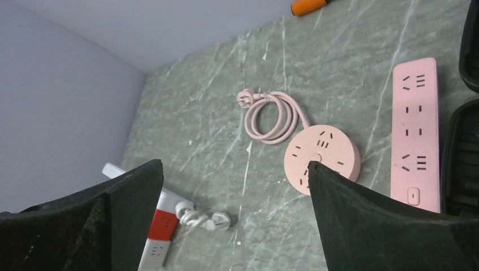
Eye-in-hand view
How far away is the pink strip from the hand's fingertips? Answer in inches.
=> 9in
